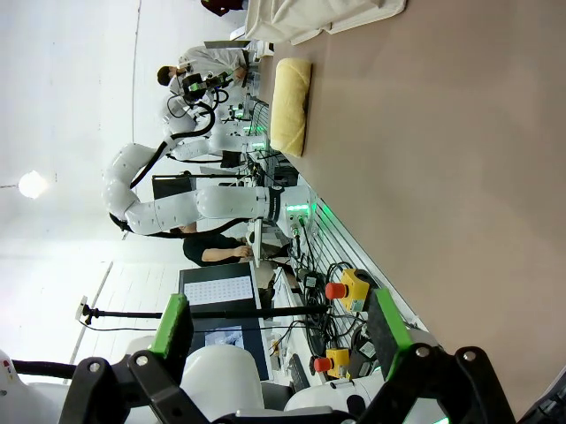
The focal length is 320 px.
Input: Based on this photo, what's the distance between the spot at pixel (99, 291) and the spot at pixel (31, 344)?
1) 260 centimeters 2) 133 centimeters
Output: 2
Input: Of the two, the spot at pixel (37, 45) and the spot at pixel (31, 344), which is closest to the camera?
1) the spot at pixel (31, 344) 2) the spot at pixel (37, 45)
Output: 1
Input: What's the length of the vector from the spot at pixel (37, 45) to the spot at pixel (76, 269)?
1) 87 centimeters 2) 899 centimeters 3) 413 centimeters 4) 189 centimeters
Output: 3
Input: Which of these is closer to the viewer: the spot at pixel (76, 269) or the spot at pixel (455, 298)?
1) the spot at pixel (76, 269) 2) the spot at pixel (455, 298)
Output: 2
